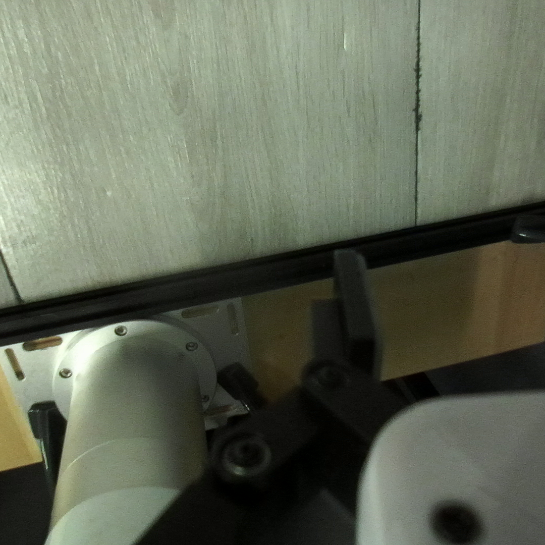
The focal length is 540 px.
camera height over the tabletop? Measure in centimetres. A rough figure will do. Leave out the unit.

36

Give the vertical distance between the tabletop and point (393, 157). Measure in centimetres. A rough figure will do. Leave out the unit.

0

